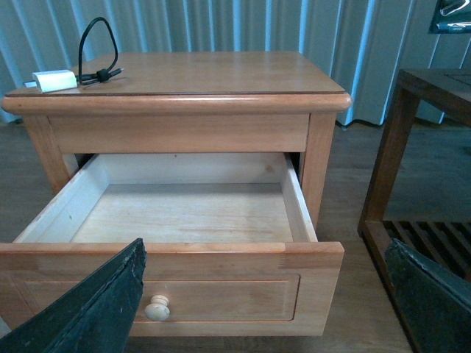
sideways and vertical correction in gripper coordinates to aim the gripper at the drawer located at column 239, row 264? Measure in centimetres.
Left: 0.5 cm; down: 14.2 cm
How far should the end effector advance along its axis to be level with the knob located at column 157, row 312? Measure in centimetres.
11.0 cm
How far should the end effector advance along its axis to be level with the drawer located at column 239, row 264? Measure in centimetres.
12.8 cm
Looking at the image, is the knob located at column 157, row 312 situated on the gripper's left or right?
Left
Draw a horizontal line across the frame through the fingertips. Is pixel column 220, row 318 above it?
No
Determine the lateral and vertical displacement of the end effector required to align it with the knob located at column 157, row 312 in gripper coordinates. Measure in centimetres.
Left: 8.6 cm; down: 19.1 cm
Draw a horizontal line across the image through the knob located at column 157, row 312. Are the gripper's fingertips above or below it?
Above
